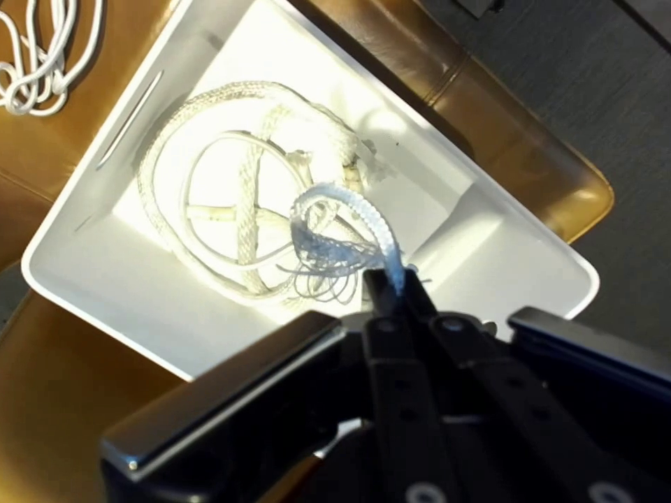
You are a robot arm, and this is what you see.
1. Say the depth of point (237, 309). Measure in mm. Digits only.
566
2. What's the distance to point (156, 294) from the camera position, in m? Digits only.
0.497
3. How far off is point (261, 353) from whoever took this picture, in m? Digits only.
0.115
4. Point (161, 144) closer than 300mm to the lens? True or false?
false
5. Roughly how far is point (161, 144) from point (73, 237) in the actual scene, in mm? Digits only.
122
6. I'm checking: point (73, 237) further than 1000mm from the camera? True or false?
false
